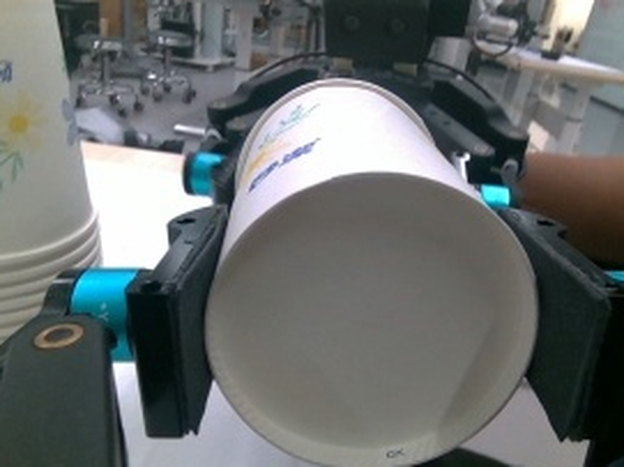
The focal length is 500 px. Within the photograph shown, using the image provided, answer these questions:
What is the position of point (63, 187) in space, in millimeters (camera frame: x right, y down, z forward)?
(-87, -16, 175)

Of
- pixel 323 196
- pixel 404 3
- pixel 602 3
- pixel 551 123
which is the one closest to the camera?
pixel 323 196

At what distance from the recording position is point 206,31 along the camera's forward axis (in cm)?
383.0

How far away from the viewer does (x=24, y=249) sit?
0.169m

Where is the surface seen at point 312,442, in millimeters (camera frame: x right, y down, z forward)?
(0, 35, 83)

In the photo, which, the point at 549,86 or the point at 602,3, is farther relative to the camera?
the point at 602,3

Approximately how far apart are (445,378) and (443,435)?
11 mm

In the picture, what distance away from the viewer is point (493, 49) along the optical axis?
2.585 m

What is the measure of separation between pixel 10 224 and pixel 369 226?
5.56 inches

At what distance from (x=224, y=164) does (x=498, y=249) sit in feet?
0.371

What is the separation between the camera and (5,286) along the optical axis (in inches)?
6.71

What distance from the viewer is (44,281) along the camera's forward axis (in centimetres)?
17.7

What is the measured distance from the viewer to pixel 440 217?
0.073 metres

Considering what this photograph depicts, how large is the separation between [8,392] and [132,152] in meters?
0.561

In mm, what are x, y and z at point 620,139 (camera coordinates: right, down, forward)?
(2227, -681, 3573)

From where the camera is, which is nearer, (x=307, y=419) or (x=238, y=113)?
(x=307, y=419)

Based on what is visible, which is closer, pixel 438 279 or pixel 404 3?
pixel 438 279

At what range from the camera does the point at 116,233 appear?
392 millimetres

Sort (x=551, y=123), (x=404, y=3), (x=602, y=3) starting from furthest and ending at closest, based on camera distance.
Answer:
(x=602, y=3), (x=551, y=123), (x=404, y=3)

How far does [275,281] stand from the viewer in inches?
2.96

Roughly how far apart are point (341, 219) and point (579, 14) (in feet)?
15.006

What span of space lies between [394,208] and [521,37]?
3.046 metres

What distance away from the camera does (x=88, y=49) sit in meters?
3.414
